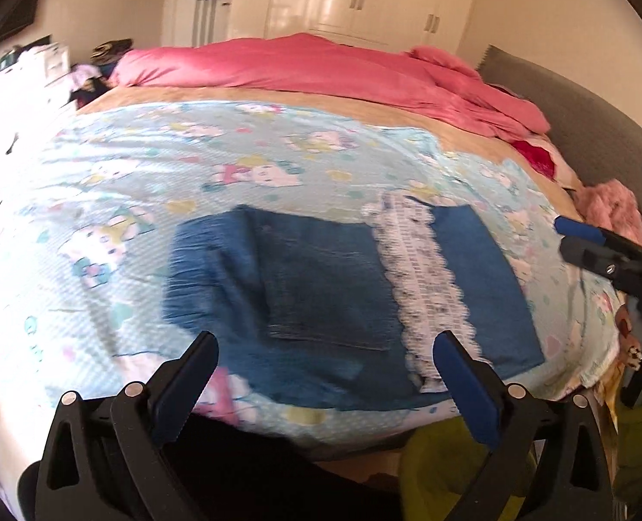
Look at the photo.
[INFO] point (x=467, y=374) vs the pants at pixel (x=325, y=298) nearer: point (x=467, y=374)
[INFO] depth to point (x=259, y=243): 190 millimetres
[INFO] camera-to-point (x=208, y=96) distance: 538 millimetres
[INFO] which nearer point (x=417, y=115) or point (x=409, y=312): point (x=409, y=312)
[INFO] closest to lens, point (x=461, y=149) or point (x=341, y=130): point (x=341, y=130)
